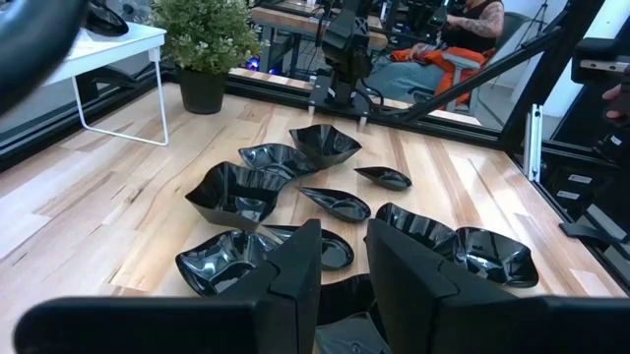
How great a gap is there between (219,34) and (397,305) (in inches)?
18.96

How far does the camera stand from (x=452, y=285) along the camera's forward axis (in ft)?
0.204

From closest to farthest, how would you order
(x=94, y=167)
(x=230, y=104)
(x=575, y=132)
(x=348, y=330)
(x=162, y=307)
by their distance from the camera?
(x=162, y=307) < (x=348, y=330) < (x=94, y=167) < (x=230, y=104) < (x=575, y=132)

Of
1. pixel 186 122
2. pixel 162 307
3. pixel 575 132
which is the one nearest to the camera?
pixel 162 307

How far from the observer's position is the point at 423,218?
356 mm

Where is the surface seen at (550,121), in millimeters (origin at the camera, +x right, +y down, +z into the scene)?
(2139, -538, 2886)

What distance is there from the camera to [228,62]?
48.0 centimetres

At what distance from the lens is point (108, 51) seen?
30.3 centimetres

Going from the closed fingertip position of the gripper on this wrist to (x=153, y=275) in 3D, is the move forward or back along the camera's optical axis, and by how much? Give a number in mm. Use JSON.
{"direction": "forward", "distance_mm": 170}

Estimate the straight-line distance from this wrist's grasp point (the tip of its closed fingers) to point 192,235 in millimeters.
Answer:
260

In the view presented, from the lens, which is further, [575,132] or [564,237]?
[575,132]

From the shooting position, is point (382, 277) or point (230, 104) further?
point (230, 104)

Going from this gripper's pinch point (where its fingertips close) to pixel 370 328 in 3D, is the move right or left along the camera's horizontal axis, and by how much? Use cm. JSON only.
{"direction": "right", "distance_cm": 3.5}

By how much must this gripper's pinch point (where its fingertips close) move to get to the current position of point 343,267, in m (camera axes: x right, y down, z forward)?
(0.016, 0.070, 0.212)

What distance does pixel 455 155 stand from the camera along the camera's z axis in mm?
599

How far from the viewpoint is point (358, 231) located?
0.377 metres

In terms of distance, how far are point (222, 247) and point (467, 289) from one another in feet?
0.831

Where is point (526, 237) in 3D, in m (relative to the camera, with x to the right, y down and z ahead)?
(0.279, 0.076, 0.421)

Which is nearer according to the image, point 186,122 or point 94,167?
point 94,167

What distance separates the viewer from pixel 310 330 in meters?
0.079

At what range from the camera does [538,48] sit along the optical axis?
551 mm

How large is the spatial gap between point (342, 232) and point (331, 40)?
0.383m

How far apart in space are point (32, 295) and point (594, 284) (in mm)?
558

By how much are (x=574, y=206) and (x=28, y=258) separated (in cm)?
90.6

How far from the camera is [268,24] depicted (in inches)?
70.61

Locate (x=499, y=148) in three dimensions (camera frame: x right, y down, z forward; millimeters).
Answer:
(377, -65, 654)

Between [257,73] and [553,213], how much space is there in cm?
67.8
